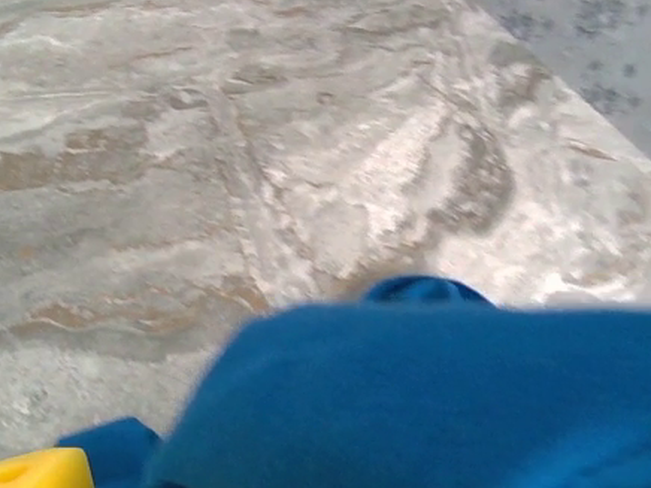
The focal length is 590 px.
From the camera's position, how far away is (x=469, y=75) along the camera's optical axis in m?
0.513

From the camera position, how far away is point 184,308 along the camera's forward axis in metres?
0.322

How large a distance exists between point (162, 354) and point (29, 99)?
18.3 cm

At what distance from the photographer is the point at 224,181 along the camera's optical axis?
14.69 inches

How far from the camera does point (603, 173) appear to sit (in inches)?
19.92

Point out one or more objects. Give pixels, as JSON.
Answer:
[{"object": "raised cloth", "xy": [463, 455]}]

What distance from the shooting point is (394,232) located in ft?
1.308

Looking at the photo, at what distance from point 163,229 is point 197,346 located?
7.5 centimetres

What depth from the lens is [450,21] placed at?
1.783 feet

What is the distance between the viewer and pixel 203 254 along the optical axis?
1.123 ft

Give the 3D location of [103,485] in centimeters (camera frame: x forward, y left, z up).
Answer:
(23.9, 9.3, -10.2)

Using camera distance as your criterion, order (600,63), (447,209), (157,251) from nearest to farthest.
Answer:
(157,251) → (447,209) → (600,63)

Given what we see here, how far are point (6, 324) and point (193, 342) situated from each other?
94 mm

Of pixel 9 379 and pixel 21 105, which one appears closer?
pixel 9 379

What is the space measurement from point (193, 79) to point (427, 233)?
0.637ft

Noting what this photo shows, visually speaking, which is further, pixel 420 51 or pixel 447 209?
pixel 420 51

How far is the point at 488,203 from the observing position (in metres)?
0.442

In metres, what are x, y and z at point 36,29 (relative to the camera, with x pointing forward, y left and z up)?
(0.384, 0.192, 0.143)
